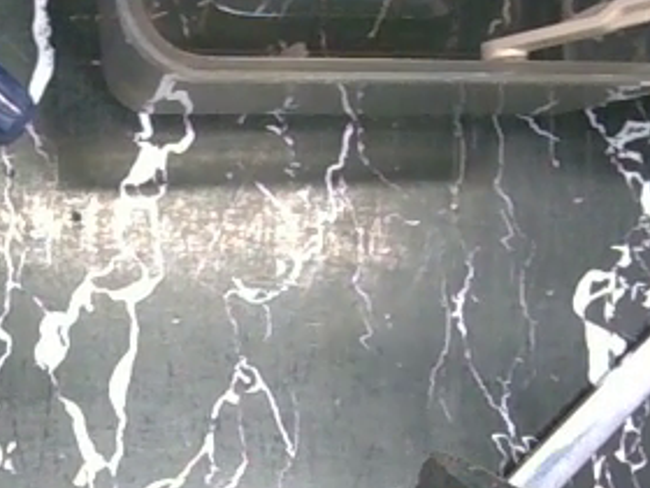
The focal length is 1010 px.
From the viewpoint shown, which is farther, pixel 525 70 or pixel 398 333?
pixel 398 333

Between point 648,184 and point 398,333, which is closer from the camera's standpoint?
point 398,333

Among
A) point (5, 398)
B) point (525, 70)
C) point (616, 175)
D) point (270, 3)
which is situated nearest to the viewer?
point (525, 70)

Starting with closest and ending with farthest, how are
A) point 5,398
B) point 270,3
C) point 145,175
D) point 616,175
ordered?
point 5,398, point 145,175, point 270,3, point 616,175

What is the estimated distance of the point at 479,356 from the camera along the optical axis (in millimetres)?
405

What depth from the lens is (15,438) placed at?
33.5 cm

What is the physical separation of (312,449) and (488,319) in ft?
0.288

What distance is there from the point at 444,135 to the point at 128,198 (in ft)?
0.418

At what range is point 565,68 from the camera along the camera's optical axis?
30.4 centimetres

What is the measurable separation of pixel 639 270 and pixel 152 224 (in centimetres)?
20.2

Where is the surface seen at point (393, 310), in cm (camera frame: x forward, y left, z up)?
(39.3, -2.4, -2.6)

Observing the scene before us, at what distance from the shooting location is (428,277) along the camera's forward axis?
1.313 feet

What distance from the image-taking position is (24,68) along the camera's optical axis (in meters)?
0.350

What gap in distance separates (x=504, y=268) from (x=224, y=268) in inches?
4.49

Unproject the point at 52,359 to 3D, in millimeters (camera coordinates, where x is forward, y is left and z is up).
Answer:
(343, 96, -40)

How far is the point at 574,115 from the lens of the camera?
43.2 cm

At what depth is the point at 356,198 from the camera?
0.392m

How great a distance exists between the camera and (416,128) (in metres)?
0.405

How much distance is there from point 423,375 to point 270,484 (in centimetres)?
7.4

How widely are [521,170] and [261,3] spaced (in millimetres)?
122

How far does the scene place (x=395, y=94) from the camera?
0.366 m

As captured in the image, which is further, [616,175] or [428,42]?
[616,175]

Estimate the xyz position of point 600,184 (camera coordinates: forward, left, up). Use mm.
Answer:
(433, -107, 22)
